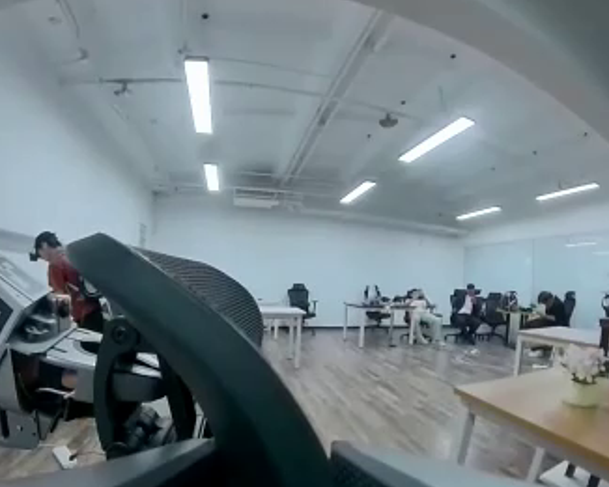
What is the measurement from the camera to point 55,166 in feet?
6.950

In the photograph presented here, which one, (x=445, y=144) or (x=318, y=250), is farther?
(x=318, y=250)

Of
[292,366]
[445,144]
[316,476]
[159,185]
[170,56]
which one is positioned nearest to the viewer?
[316,476]

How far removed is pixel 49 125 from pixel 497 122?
5.151 metres

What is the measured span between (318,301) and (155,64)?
4674mm

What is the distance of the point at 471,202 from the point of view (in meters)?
6.115

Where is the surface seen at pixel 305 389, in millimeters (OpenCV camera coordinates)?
(23, 1414, 2500)

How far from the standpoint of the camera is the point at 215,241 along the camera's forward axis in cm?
536.2

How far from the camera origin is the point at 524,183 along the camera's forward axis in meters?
4.969

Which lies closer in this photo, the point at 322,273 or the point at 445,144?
the point at 445,144

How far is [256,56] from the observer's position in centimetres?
252.8

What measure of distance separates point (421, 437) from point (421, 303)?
3.606 m

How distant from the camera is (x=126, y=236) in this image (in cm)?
400.9

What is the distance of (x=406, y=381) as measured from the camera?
2.768 metres

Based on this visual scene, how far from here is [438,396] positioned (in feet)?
7.669

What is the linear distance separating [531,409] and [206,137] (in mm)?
4422

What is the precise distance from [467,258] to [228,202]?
5.281 meters

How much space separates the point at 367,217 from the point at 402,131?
6.939ft

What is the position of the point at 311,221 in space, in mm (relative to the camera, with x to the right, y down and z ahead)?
(133, -456, 5719)

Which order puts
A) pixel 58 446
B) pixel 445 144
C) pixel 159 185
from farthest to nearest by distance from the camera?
pixel 159 185
pixel 445 144
pixel 58 446

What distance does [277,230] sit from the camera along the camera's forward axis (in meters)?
5.589

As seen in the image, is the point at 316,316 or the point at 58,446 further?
the point at 316,316

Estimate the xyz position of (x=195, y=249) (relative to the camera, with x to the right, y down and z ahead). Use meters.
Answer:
(-2.128, 0.070, 5.277)
